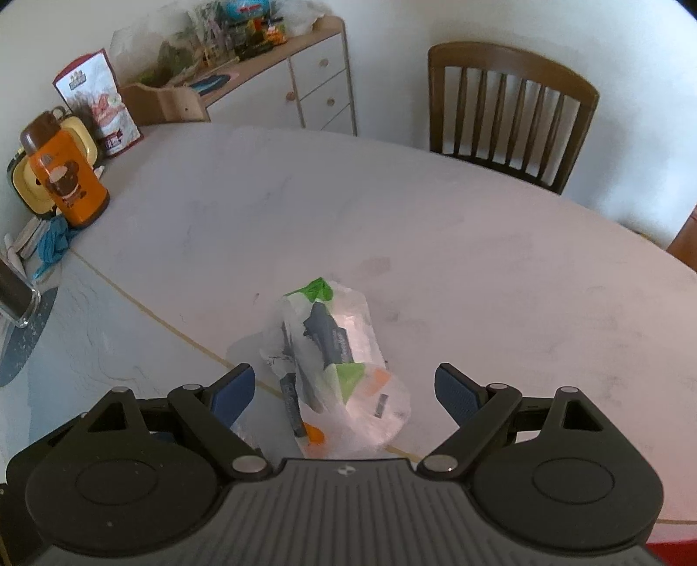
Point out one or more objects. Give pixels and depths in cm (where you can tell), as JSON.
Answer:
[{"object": "orange flask", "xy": [65, 174]}, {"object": "wooden chair", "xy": [510, 113], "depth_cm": 72.4}, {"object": "cluttered sideboard", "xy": [270, 74], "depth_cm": 61.6}]

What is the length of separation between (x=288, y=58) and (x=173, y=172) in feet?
1.536

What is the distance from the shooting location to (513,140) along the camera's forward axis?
76.5 cm

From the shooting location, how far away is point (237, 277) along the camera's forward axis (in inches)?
11.25

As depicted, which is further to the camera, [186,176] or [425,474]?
[186,176]

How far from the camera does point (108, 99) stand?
1.335 feet

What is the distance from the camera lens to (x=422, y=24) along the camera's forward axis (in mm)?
684

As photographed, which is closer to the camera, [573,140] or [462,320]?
[462,320]

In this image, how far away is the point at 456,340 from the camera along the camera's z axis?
230 mm

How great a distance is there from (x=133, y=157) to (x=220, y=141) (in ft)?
0.682

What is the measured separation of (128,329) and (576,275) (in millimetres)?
429

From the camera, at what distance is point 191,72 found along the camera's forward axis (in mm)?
615

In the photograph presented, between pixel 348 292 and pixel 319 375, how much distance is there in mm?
73

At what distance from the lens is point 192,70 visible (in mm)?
616

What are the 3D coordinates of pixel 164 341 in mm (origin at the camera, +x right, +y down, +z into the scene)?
(-161, 46, 257)

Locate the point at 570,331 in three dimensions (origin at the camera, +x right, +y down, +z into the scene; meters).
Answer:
(0.183, 0.033, 0.218)

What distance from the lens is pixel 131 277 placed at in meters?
0.305

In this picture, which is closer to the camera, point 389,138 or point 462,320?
point 462,320
